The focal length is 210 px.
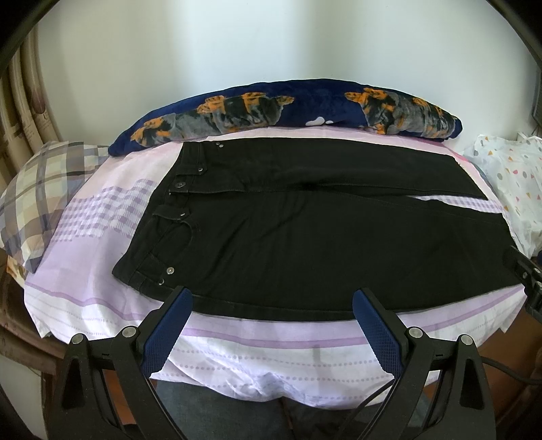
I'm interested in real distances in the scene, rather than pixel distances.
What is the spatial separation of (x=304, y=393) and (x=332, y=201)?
0.25m

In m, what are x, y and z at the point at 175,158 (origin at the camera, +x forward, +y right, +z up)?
(0.397, -0.207, 0.150)

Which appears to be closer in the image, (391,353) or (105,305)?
(391,353)

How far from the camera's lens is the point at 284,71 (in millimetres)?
489

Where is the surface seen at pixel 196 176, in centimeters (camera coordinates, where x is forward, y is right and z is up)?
(34.7, -13.3, 9.4)

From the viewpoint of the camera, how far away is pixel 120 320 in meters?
0.19

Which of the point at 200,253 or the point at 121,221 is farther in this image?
the point at 121,221

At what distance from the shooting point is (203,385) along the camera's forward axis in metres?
0.16

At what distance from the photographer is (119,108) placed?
526 mm

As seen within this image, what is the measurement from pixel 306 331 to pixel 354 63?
68.9cm

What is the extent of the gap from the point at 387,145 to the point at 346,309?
1.409 feet

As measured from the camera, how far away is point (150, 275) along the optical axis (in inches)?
8.95

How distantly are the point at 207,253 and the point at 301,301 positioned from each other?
0.413ft

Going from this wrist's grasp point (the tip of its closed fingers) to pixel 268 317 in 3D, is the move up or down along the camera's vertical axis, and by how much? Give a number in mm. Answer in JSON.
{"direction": "down", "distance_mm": 56}

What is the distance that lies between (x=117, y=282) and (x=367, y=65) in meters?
0.80

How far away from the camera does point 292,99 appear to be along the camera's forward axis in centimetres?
43.5

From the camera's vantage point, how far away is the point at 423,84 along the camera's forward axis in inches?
17.34

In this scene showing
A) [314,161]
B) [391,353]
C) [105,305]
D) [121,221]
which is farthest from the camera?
[314,161]

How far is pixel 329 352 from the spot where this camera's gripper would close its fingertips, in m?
0.11

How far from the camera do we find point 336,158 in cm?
36.2

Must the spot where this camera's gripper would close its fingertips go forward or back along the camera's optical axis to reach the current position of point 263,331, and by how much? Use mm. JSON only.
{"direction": "forward", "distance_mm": 61}

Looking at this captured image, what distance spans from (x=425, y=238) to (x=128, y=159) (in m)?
0.67

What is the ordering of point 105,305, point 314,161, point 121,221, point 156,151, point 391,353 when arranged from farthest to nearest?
point 156,151 → point 314,161 → point 121,221 → point 105,305 → point 391,353

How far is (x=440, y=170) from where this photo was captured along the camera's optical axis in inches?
13.92

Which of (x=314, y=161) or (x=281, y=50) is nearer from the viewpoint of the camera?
(x=314, y=161)

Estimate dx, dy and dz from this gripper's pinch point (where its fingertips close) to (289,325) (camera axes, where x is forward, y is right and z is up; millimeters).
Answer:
(65, 18, -63)

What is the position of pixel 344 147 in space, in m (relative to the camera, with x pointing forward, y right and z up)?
(0.400, 0.153, 0.173)
